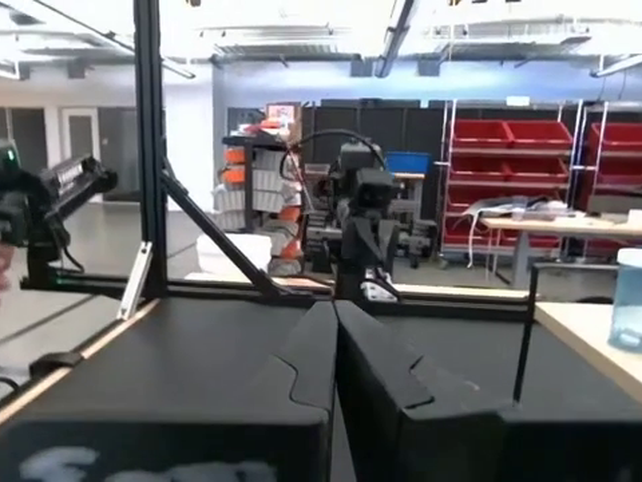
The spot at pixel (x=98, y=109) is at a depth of 4.50 metres.
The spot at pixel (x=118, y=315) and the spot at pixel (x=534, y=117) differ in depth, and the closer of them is the spot at pixel (x=118, y=315).
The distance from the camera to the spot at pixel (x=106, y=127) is 4.52 metres.
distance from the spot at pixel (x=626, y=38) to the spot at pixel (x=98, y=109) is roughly 5.71 metres
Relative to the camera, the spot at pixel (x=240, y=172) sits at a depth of 2.79 metres.
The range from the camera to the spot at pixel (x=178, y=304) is 0.76 metres.
